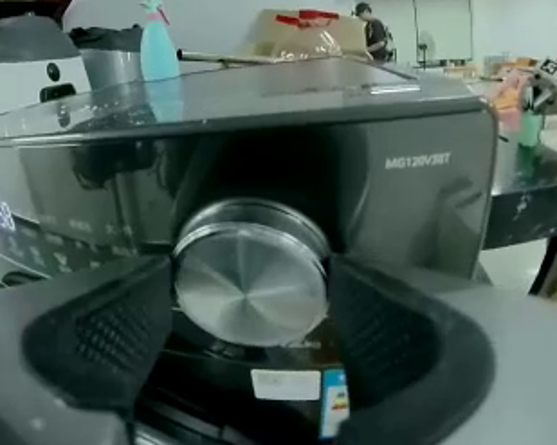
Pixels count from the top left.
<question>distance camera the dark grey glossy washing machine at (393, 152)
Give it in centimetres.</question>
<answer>9.5 centimetres</answer>
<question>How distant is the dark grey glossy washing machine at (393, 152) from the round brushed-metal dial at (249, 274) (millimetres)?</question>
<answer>67 millimetres</answer>
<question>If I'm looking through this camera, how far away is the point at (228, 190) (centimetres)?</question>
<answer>10.9 centimetres</answer>
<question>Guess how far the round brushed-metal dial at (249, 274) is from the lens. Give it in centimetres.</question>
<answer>9.9 centimetres</answer>
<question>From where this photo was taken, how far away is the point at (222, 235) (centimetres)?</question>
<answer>9.2 centimetres</answer>
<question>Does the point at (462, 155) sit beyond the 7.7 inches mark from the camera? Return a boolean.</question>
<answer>False</answer>
